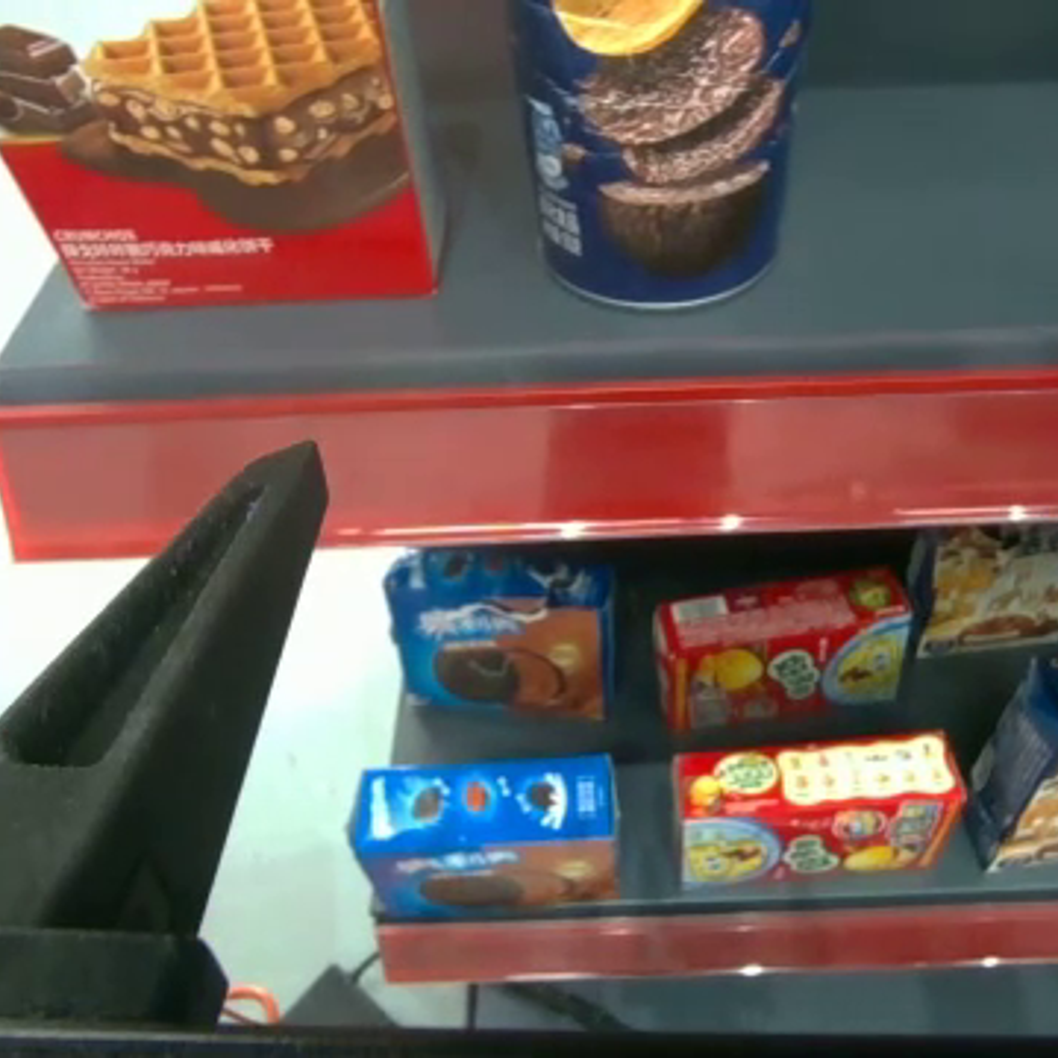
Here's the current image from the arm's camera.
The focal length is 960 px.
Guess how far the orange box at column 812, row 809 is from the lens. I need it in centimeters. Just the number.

45.8

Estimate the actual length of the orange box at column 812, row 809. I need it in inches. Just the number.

5.4

